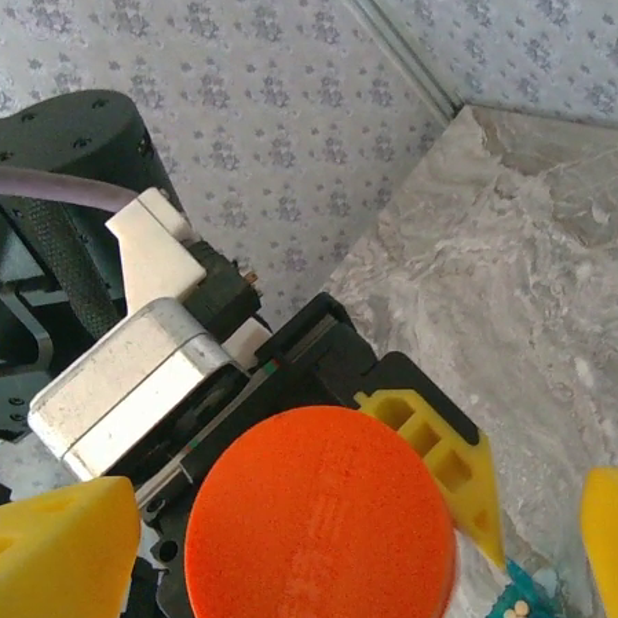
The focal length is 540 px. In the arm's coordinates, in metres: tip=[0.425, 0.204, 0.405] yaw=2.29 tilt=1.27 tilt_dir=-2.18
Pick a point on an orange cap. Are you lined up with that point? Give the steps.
Orange cap: at (321, 522)
Going straight down, the gripper lands at: (381, 509)
Gap right in the picture ≈ -0.009 m
Gap up in the picture ≈ -0.001 m
Picture right, in the arm's axes = (cos(yaw), sin(yaw)) = (cos(2.29), sin(2.29)) = (-0.659, 0.752)
Picture up, in the arm's axes = (-sin(yaw), cos(yaw)) = (-0.752, -0.659)
Move = gap right × picture right + gap up × picture up = -0.009 × (-0.659, 0.752) + (-0.001) × (-0.752, -0.659) = (0.007, -0.006) m
New position = tip + move = (0.425, 0.204) + (0.007, -0.006) = (0.432, 0.198) m
Distance to move = √(0.007² + (-0.006)²) = 0.009 m
Lined up (within 0.02 m)? 0.009 < 0.02, so yes
